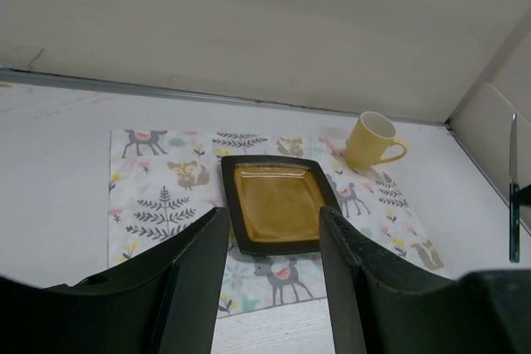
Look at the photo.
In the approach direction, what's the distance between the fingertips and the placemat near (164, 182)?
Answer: 0.26 m
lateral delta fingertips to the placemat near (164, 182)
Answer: left 0.19 m
